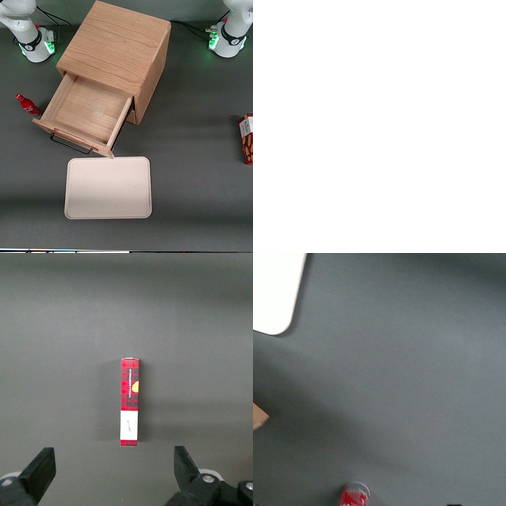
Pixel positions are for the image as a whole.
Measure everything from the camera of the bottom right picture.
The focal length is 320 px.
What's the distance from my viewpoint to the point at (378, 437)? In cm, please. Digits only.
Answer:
56.8
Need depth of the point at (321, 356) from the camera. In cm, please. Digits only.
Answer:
55.4
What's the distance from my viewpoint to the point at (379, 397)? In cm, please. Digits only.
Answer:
55.8
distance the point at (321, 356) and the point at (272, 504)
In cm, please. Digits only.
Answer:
30.7
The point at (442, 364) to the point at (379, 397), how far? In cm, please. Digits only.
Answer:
12.2
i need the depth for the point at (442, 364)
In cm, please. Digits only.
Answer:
54.4
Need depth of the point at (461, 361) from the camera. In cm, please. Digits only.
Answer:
54.2
